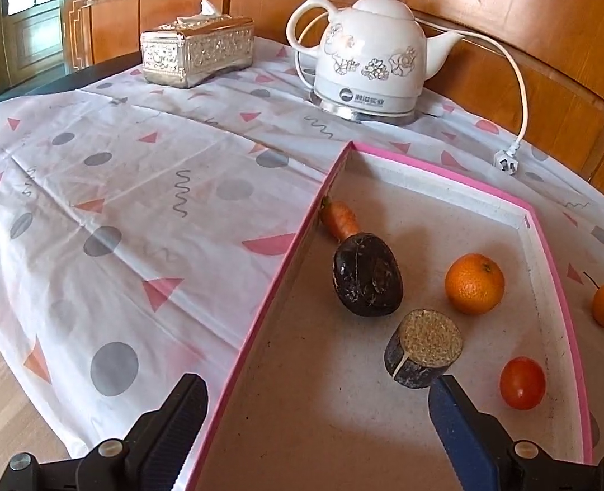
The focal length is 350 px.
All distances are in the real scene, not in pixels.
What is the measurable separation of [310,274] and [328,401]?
0.083 meters

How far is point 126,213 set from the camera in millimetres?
242

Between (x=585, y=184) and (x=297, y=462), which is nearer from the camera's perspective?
(x=297, y=462)

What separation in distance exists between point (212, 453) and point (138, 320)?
9.3 cm

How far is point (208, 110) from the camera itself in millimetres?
402

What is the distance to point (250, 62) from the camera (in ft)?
1.837

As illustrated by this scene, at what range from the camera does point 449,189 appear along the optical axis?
29.3 centimetres

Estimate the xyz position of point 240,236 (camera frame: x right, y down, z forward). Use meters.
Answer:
(-0.043, -0.006, 0.236)

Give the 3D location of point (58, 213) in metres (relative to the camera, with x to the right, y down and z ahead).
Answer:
(-0.203, -0.032, 0.234)

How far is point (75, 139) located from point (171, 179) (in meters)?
0.185

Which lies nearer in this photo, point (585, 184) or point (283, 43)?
point (585, 184)

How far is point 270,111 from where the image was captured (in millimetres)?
407

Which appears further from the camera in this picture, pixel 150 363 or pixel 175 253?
pixel 175 253

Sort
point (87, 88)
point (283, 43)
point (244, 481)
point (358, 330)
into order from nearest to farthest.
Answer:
point (244, 481)
point (358, 330)
point (87, 88)
point (283, 43)

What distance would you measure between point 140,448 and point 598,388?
0.944 feet

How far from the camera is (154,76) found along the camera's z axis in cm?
48.5

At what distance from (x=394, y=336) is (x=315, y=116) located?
12.56 inches

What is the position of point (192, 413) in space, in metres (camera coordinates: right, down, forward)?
(-0.032, 0.047, 0.087)

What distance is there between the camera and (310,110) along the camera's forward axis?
1.372 feet

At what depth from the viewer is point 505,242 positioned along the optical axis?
0.266 metres

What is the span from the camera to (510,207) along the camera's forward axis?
27.8 centimetres

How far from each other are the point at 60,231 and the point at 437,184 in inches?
12.67

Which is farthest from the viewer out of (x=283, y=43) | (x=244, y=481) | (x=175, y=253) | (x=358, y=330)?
(x=283, y=43)
